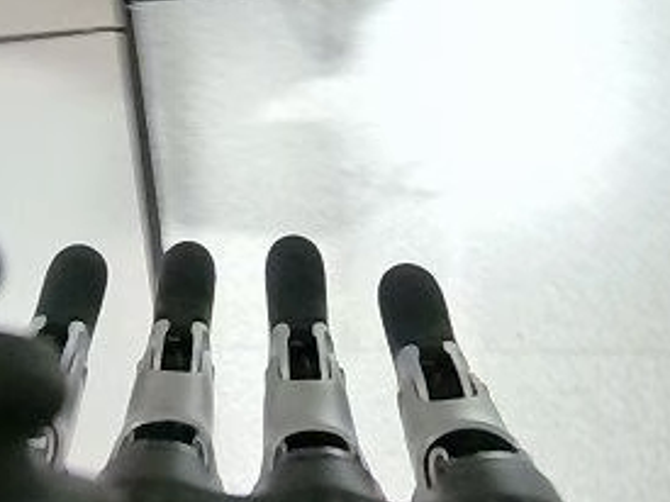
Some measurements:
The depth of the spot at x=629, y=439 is 0.706 m.
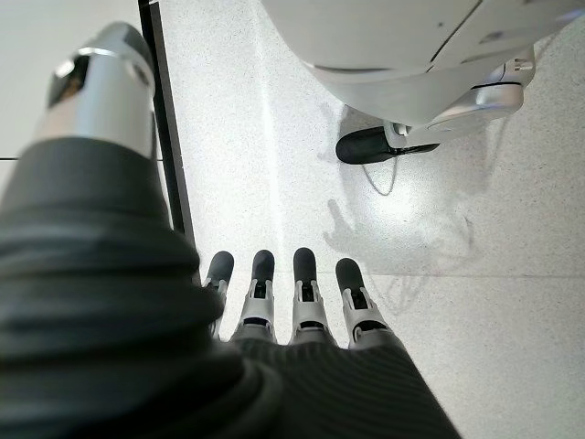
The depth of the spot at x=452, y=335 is 0.586 m.
